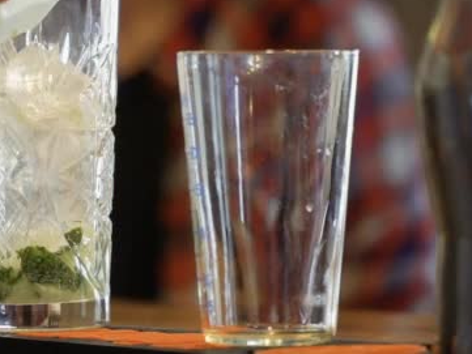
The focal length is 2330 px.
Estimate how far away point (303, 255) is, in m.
1.13
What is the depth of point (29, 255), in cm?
119.3
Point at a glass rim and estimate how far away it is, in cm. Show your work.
Position in the image: (272, 52)
Endpoints: (178, 52), (358, 51)
Size in pixels = sqrt((358 - 178)^2 + (52 - 51)^2) = 180 px
Physical size ≈ 8.8 cm
Depth = focal length * physical size / size in pixels = 2330 * 8.8 / 180 = 113.9 cm
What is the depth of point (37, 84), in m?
1.21
